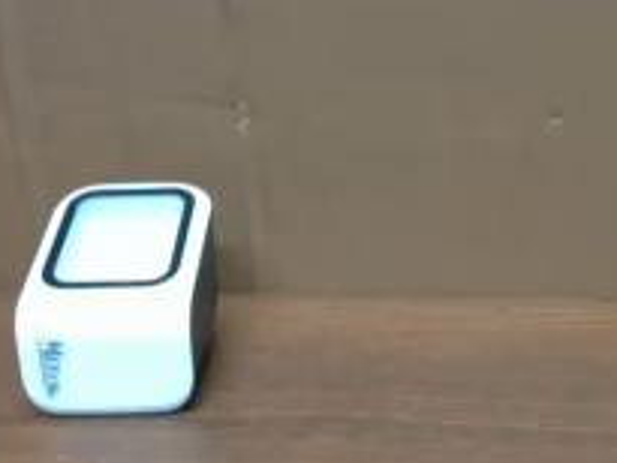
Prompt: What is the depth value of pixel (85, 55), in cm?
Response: Approx. 63.8 centimeters.

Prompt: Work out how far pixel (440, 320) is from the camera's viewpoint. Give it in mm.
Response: Approx. 603 millimeters.

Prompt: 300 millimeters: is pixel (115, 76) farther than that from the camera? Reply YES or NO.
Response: YES.

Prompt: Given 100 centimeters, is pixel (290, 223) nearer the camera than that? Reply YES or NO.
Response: YES.

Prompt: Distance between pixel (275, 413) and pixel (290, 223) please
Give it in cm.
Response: Approx. 17.1 centimeters.

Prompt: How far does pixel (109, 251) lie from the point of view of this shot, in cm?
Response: Approx. 54.1 centimeters.

